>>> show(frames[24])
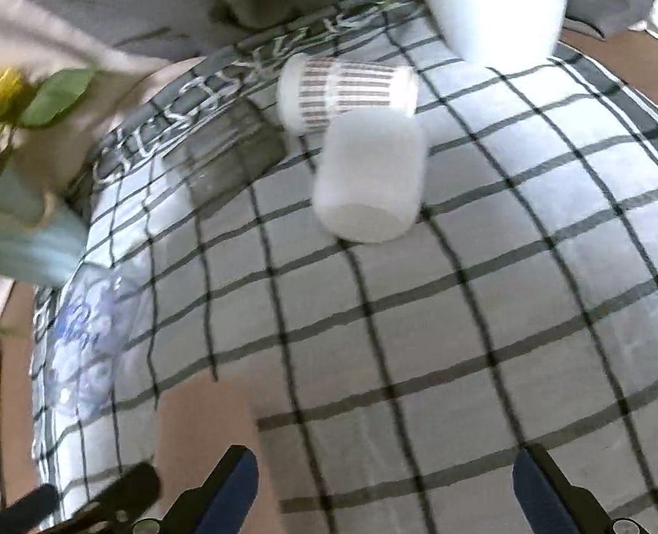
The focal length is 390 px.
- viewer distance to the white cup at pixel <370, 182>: 21.0 cm
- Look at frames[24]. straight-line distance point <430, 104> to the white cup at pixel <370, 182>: 14.3 cm
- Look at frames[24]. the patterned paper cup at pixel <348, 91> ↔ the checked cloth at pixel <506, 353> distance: 20.9 cm
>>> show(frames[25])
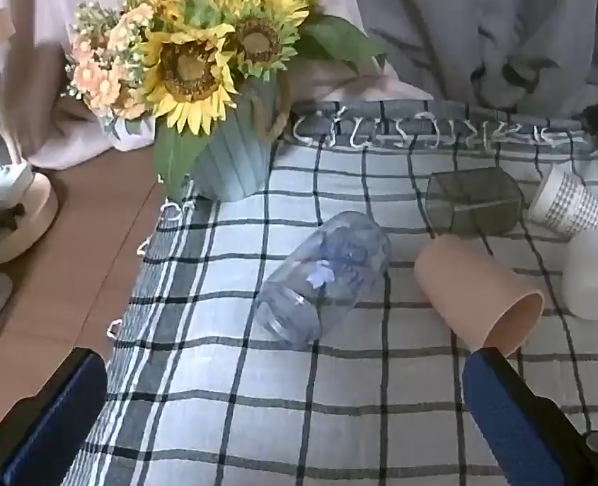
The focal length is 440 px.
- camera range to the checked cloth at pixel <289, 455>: 29.6 cm
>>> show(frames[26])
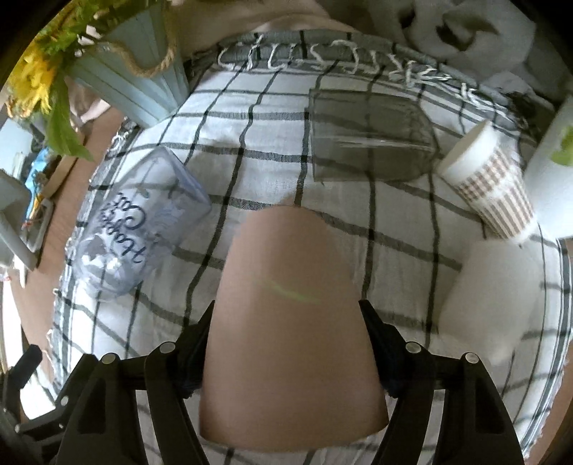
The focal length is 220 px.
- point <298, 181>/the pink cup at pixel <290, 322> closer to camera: The pink cup at pixel <290, 322>
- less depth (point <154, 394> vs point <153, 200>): Point <154, 394>
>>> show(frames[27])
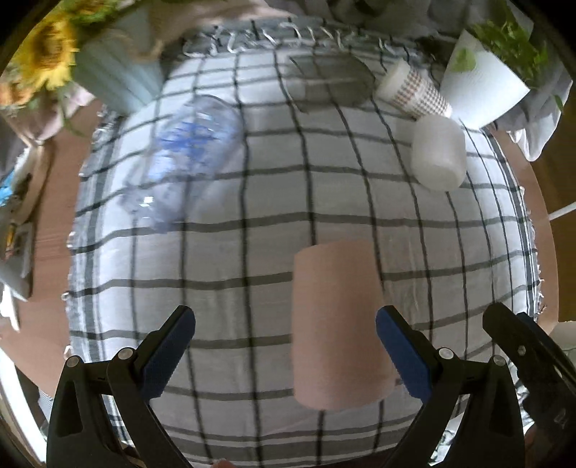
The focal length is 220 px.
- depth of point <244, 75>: 24.4 cm
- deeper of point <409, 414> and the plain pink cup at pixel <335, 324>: Point <409, 414>
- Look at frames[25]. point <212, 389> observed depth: 33.9 cm
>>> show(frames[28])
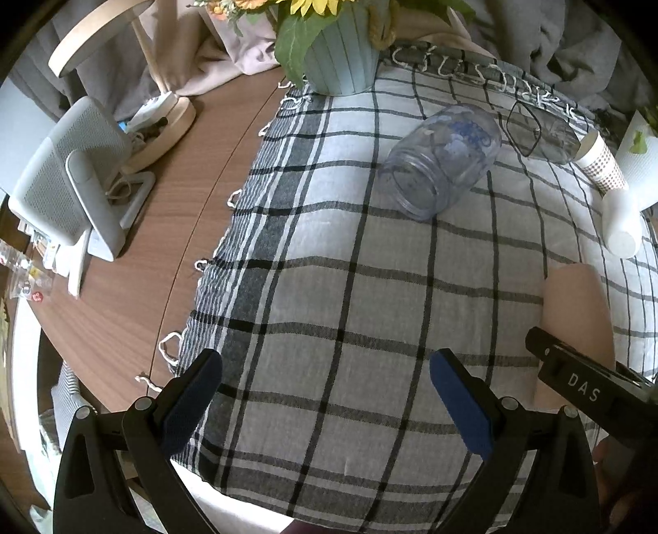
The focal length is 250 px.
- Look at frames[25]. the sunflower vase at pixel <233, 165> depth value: 47.8 cm
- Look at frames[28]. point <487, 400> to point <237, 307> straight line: 18.2 cm
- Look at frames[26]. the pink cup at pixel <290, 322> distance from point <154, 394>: 5.1 cm
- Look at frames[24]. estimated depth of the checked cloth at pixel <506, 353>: 18.7 cm
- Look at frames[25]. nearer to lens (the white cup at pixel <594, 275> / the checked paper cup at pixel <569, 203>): The white cup
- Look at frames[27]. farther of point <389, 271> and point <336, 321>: Point <389, 271>
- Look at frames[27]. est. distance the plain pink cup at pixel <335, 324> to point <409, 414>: 17.0 cm
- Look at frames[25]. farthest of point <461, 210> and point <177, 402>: Point <461, 210>
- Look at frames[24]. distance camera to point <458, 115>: 28.4 cm
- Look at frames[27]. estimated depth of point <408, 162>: 21.5 cm
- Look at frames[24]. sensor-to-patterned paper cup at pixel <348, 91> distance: 26.7 cm
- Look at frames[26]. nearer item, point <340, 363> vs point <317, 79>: Point <340, 363>
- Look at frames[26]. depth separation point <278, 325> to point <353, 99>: 6.0 cm
